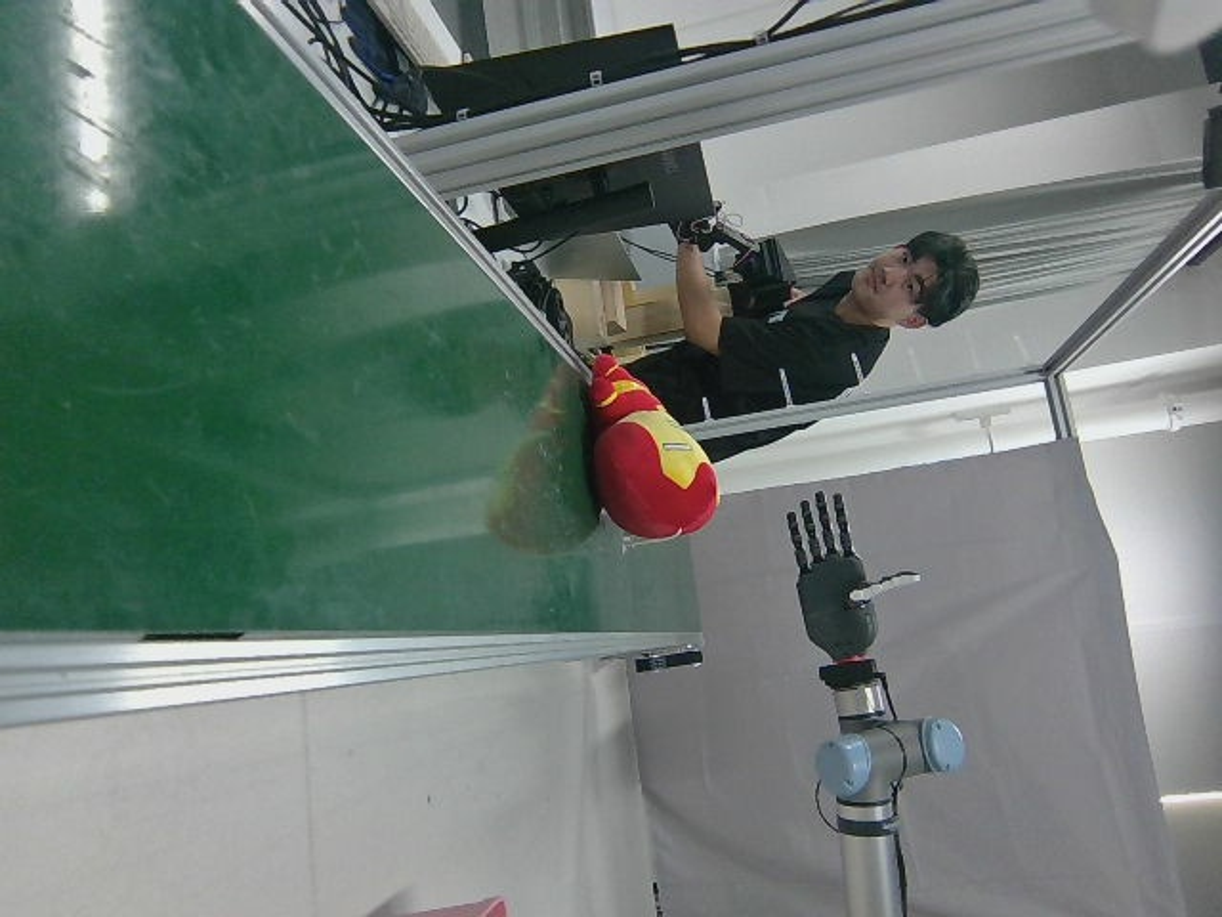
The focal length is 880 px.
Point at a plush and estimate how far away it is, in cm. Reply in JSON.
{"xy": [655, 478], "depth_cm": 81.8}
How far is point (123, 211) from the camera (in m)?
0.261
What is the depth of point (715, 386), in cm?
197.6
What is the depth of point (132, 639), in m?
0.238
